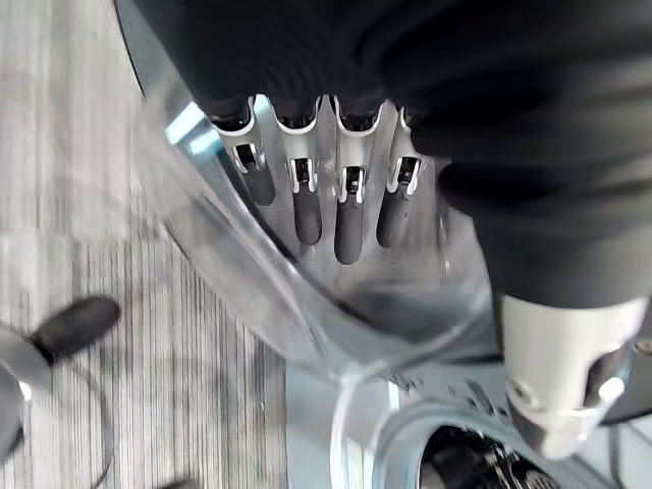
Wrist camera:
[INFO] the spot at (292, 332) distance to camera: 296 millimetres
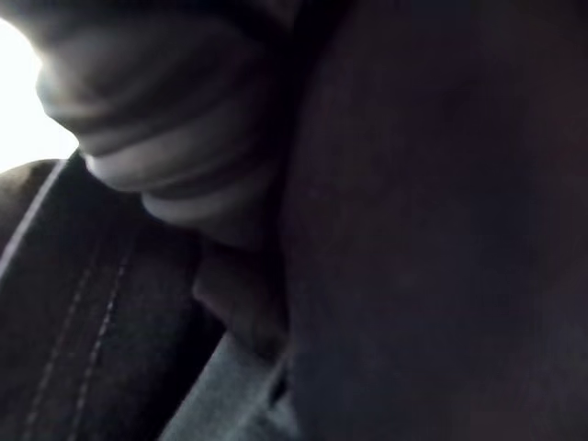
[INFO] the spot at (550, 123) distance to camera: 63 millimetres
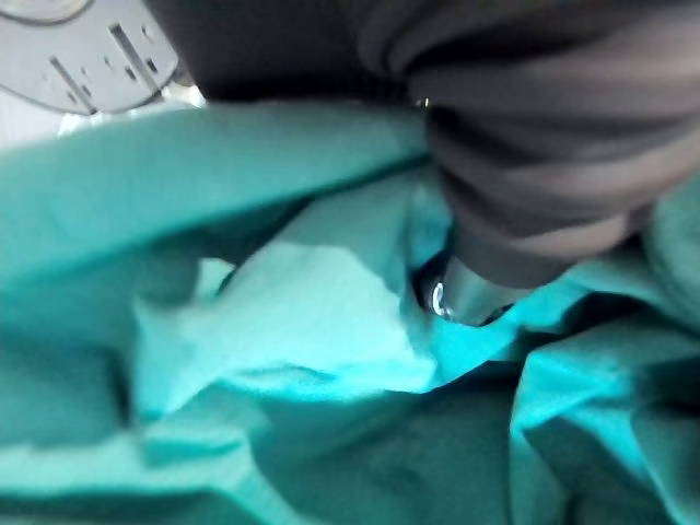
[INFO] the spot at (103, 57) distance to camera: 296 millimetres
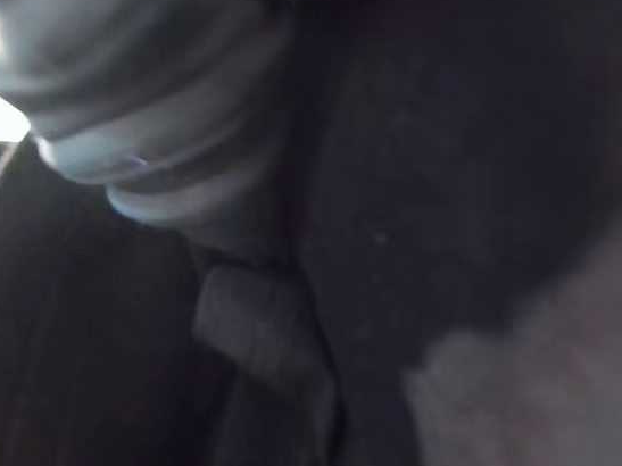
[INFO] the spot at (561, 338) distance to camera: 94 millimetres
